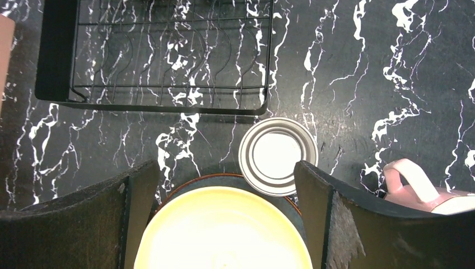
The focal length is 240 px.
gripper tip distance to the steel cup (cm) = 12.7
the pink mug from gripper fingertips (cm) = 17.2
left/right shift for the darker plate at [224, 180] (cm; count left as positive) = 0.7
the darker plate depth (cm) = 28.4
